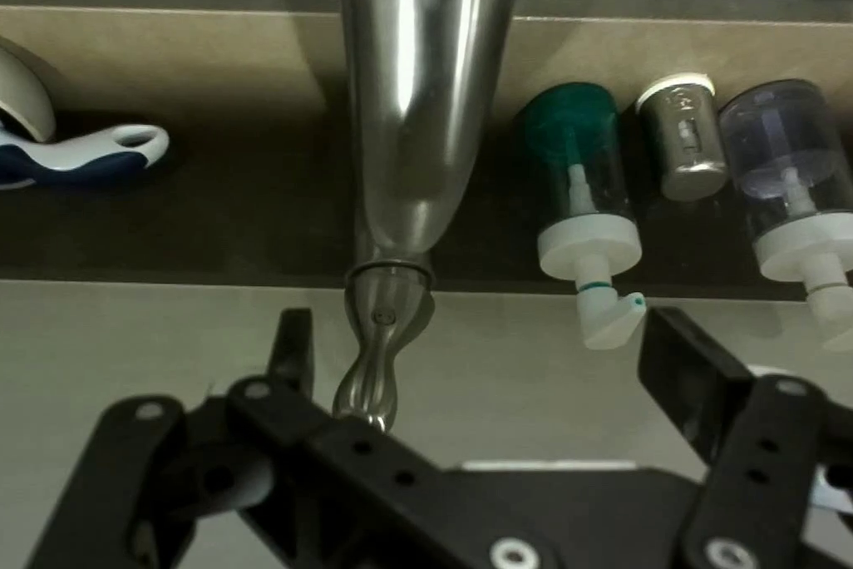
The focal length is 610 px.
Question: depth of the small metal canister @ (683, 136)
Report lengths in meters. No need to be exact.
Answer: Close to 0.37 meters.

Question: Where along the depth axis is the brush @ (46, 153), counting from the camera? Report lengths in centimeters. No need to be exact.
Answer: That's 39 centimeters.

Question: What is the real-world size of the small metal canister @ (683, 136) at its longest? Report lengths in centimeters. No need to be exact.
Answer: That's around 8 centimeters.

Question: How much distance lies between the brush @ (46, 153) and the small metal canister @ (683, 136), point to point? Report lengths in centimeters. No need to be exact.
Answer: I get 40 centimeters.

